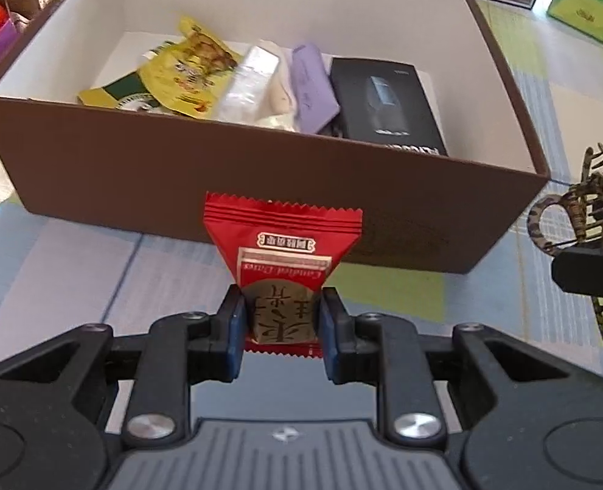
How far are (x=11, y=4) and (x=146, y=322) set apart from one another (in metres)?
1.040

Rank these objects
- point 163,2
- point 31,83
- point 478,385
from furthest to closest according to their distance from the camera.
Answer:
point 163,2 → point 31,83 → point 478,385

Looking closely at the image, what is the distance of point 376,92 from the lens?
34.7 centimetres

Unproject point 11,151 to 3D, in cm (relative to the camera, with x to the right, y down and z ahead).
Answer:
(-17.8, -5.2, 23.3)

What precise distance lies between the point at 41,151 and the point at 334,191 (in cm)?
17.4

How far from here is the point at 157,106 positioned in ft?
1.195

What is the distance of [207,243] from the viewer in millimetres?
306

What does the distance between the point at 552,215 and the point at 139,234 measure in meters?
0.350

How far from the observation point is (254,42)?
0.425m

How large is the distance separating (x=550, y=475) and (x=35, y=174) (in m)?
0.296

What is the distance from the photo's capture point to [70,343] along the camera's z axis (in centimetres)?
8.5

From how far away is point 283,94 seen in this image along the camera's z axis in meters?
0.375

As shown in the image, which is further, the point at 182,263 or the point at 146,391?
the point at 182,263

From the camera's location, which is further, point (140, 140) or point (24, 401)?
point (140, 140)

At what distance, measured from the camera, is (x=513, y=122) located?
0.270m

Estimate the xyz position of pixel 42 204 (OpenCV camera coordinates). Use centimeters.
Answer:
(-18.1, -2.3, 28.0)

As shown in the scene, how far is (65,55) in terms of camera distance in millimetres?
298

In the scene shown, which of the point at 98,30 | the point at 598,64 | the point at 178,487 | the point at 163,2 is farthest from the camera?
the point at 598,64

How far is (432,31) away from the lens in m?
0.400

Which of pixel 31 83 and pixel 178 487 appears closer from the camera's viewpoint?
pixel 178 487

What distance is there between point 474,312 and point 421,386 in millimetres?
257

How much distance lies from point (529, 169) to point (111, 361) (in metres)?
0.248

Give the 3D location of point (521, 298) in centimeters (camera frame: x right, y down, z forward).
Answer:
(16.9, 4.5, 31.9)
